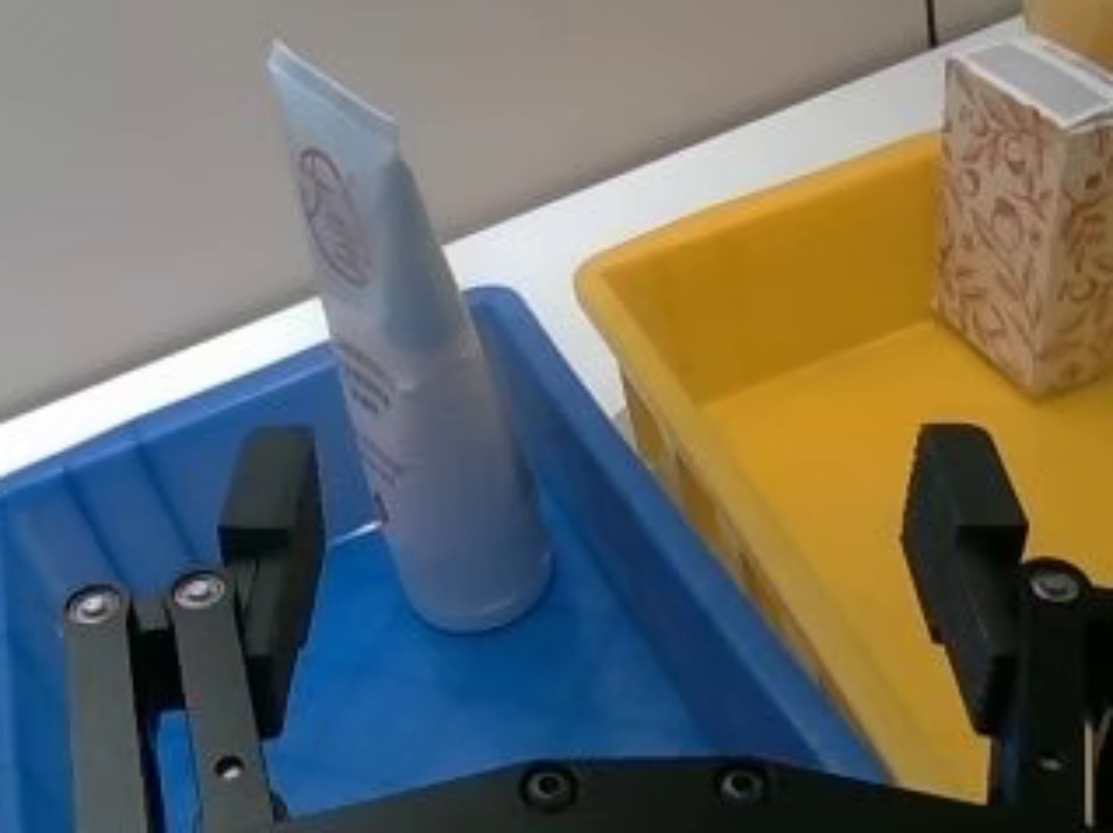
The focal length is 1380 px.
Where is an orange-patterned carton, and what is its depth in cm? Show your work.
Location: (1051, 141)
Endpoints: (1045, 394), (1056, 47)
Size in pixels = √((1056 − 1045)² + (394 − 47)²) = 347 px
Physical size ≈ 10.1 cm
Distance from the camera = focal length × physical size ÷ size in pixels = 1380 × 10.1 ÷ 347 = 40.2 cm
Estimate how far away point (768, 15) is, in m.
0.59
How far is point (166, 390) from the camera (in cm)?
51.3
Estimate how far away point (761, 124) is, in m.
0.61
